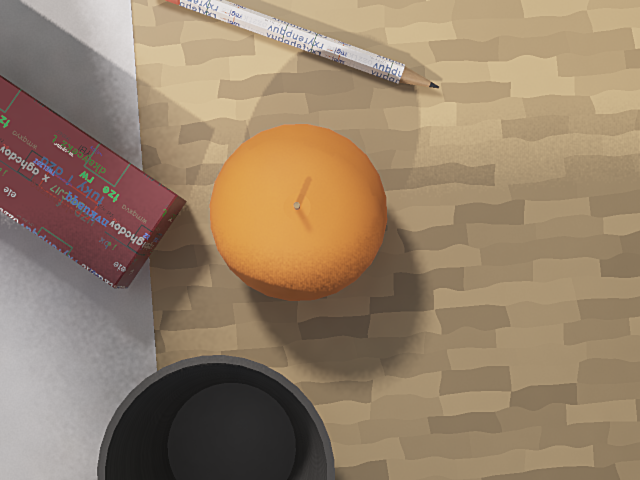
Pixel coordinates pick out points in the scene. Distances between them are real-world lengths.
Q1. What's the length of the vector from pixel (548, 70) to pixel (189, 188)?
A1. 17.3 cm

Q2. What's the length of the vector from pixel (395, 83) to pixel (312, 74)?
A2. 3.8 cm

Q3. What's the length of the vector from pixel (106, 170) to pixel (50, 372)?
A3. 10.0 cm

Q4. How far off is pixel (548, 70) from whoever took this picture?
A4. 54.6 cm

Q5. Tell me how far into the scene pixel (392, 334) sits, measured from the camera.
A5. 54.1 cm

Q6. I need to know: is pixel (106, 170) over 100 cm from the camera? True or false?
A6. false

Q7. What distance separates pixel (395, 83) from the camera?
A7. 54.6 cm

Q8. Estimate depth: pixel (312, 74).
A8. 54.6 cm

